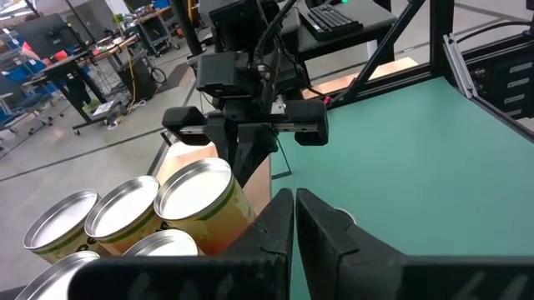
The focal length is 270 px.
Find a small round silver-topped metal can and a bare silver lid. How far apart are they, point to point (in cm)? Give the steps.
Small round silver-topped metal can: pixel (56, 237), depth ~ 22.1 cm
Bare silver lid: pixel (197, 184), depth ~ 21.9 cm
Difference in the image plane ~ 12.6 cm
Depth difference = 22.1 - 21.9 = 0.2 cm
Straight-line distance = sqrt(difference in the image plane**2 + depth difference**2) = sqrt(12.6**2 + 0.2**2) = 12.6 cm
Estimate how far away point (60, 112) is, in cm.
486.9
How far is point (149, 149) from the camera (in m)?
2.823
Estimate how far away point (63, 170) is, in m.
3.143
